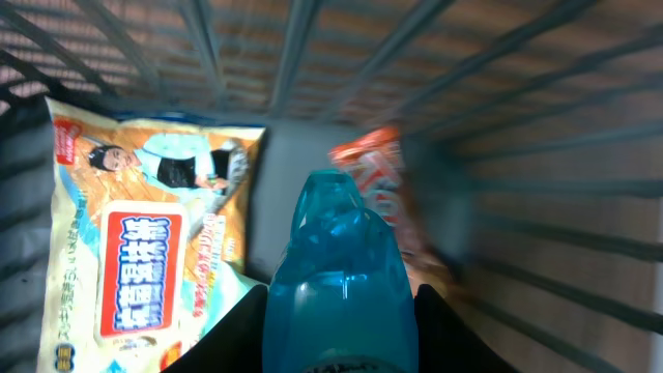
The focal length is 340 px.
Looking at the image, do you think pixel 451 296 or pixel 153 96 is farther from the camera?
pixel 451 296

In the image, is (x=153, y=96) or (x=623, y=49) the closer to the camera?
(x=623, y=49)

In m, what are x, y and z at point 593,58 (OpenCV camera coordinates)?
(0.096, -0.048, 0.123)

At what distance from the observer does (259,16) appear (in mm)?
112

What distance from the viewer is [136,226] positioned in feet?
0.710

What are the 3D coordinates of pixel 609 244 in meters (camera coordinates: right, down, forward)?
(0.157, 0.032, 0.189)

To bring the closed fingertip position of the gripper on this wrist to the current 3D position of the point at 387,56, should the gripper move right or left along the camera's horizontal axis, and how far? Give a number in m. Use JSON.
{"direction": "right", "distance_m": 0.023}

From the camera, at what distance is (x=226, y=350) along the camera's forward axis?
6.6 cm

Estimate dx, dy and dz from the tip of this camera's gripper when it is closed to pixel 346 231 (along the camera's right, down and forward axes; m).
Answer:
(0.004, -0.022, -0.007)

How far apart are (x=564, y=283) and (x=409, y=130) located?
0.483 feet

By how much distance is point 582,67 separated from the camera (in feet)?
0.432

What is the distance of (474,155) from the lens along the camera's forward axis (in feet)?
0.914

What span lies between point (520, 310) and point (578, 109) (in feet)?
0.495

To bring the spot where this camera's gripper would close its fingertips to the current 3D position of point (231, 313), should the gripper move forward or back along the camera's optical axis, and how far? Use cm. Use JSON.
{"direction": "back", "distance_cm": 1.8}

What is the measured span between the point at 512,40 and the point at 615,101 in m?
0.081

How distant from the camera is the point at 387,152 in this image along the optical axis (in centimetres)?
26.9

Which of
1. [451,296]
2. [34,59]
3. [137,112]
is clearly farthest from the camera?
[451,296]

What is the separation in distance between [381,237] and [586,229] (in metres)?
0.181

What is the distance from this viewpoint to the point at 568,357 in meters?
0.208

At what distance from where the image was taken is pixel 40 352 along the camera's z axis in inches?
8.38

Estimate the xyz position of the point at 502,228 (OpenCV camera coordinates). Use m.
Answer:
(0.136, 0.033, 0.269)

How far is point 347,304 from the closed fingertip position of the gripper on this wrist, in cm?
2.3

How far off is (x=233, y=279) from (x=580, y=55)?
236 mm

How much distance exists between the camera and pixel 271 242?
0.269m

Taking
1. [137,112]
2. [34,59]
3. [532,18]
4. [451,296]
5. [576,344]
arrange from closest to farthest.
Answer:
1. [532,18]
2. [34,59]
3. [576,344]
4. [137,112]
5. [451,296]

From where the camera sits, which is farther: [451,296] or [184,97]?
[451,296]

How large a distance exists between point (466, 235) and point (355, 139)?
0.136 metres
